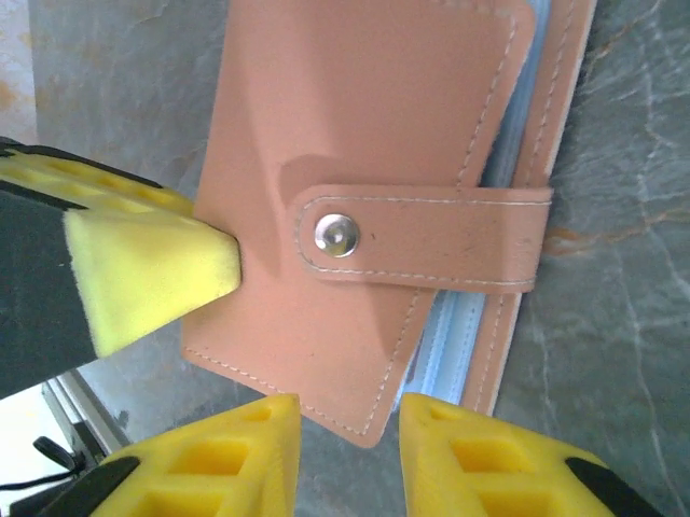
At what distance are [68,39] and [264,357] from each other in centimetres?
37.8

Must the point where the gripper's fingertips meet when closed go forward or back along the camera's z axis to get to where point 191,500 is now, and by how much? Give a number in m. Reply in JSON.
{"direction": "back", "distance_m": 0.035}

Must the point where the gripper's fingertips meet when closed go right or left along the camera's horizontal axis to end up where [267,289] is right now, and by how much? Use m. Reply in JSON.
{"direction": "left", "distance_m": 0.022}

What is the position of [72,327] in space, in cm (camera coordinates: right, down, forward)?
(-6.2, 1.6, 9.3)

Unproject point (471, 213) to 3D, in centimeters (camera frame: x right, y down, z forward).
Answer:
(2.4, -0.8, 8.3)

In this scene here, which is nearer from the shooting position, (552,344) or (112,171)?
(552,344)

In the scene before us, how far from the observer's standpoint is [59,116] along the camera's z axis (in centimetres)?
39.4

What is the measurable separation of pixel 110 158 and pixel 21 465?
525 millimetres

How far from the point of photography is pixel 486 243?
0.083m

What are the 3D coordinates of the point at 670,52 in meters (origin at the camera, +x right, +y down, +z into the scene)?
(0.056, -0.036, 0.073)

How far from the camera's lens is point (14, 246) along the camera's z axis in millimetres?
88

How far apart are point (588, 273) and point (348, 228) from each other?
50mm

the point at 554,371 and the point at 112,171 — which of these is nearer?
the point at 554,371

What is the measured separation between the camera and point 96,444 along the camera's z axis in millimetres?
391

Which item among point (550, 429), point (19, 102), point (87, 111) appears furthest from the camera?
point (19, 102)

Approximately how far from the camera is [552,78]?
0.273ft

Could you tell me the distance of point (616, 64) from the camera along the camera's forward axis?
3.10 inches

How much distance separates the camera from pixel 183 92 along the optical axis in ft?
0.675

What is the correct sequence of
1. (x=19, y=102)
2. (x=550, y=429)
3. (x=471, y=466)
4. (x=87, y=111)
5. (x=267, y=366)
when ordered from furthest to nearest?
(x=19, y=102)
(x=87, y=111)
(x=267, y=366)
(x=550, y=429)
(x=471, y=466)

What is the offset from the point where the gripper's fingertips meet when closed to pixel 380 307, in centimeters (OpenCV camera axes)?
(0.7, -2.3, 0.4)

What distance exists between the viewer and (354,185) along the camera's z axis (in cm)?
9.1

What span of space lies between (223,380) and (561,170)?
0.174 metres

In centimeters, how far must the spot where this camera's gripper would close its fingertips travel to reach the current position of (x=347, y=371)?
1.4

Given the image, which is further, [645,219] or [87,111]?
[87,111]

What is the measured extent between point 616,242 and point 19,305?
0.124 meters

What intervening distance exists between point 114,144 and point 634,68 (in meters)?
0.300

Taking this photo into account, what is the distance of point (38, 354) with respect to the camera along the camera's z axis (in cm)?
9.4
